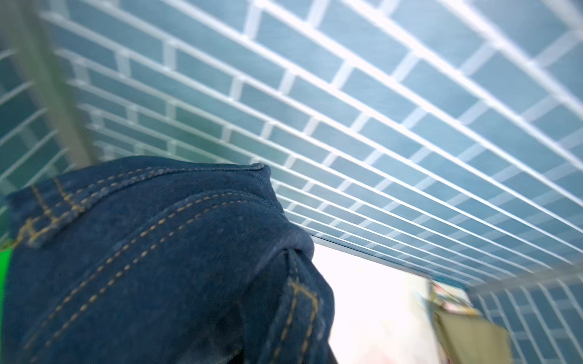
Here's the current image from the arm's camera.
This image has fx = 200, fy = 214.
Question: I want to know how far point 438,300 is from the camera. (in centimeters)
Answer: Estimated at 62.2 centimeters.

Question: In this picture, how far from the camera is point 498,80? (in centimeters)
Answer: Estimated at 24.4 centimeters.

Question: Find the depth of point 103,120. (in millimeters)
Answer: Maybe 337 millimeters.

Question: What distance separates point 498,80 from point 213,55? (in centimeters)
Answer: The distance is about 34.3 centimeters.

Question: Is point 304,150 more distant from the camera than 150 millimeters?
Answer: Yep.

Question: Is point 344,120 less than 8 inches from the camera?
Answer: Nope.

